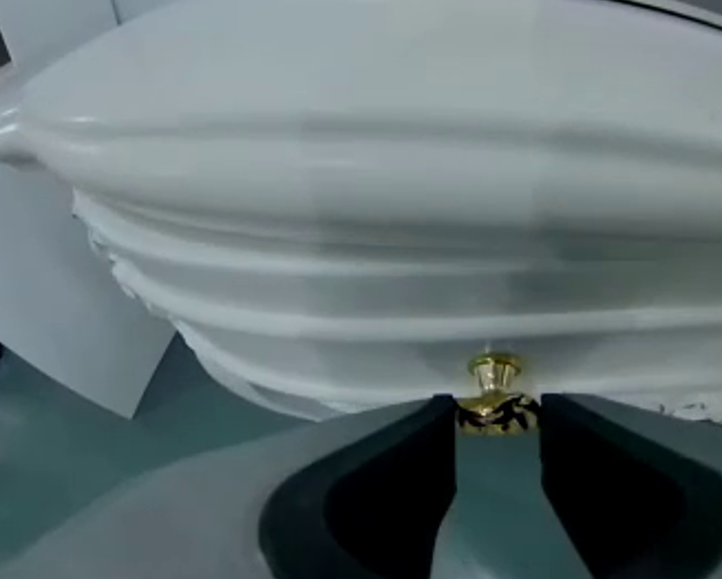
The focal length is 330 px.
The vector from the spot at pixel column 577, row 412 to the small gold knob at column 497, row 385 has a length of 3.2 centimeters.
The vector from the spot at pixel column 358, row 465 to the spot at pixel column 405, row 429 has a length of 1.7 centimeters.
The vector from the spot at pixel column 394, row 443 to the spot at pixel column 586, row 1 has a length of 18.8 centimeters.
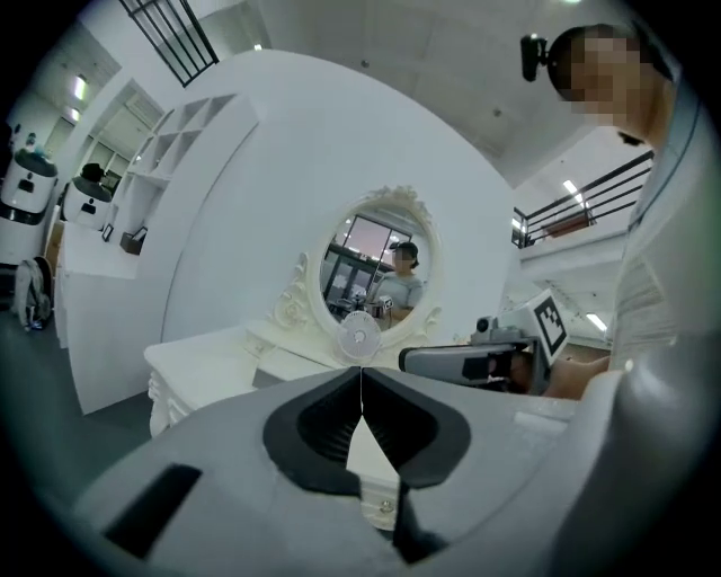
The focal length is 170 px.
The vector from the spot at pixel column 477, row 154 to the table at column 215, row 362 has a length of 158.2 centimeters.
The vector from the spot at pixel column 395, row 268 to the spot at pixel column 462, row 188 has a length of 57.1 centimeters.
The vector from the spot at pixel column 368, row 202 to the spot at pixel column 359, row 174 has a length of 18.1 centimeters.
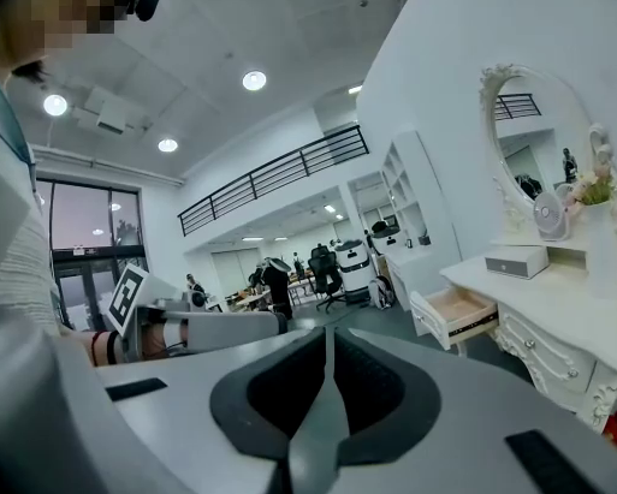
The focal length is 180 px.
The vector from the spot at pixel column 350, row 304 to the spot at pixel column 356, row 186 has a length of 284.7 centimeters.
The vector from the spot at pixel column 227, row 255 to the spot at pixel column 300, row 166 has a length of 409.2 centimeters.
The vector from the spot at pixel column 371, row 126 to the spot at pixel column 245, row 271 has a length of 597.9 centimeters.
